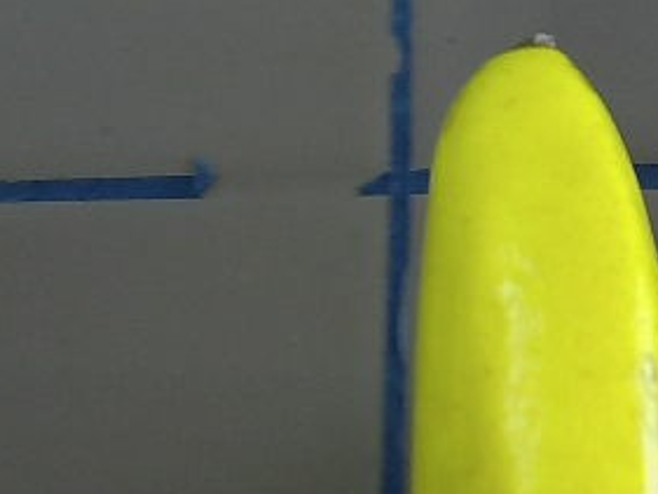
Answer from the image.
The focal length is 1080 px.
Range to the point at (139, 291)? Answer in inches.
19.3 inches.

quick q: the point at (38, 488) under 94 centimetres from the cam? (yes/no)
Yes.

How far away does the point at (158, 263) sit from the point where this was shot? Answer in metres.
0.487 metres.

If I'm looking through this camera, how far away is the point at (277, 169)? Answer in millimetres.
466 millimetres.

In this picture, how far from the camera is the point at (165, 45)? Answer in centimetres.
49.5 centimetres.

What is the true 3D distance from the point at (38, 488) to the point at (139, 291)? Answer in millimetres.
100 millimetres.

